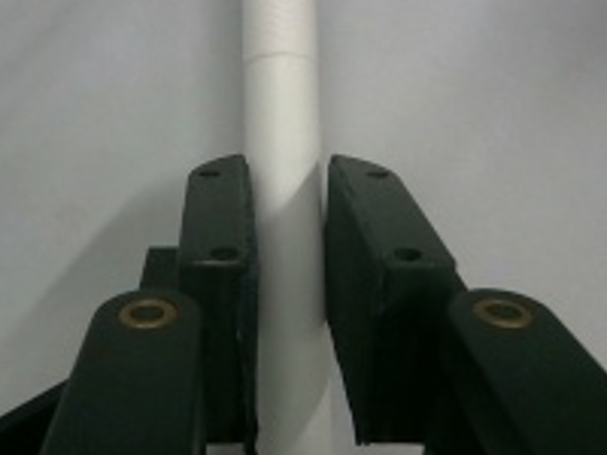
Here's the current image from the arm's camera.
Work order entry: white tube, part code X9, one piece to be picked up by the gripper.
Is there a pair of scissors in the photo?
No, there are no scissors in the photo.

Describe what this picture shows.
Two dark gripper jaws are positioned on either side of a smooth white cylindrical rod or tube, against a plain light grey surface.

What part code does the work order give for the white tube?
The work order gives the part code X9.

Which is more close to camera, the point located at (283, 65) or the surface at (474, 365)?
The surface at (474, 365).

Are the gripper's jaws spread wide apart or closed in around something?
The jaws are closed in around the white rod.

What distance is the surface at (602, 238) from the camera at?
13.5 centimeters.

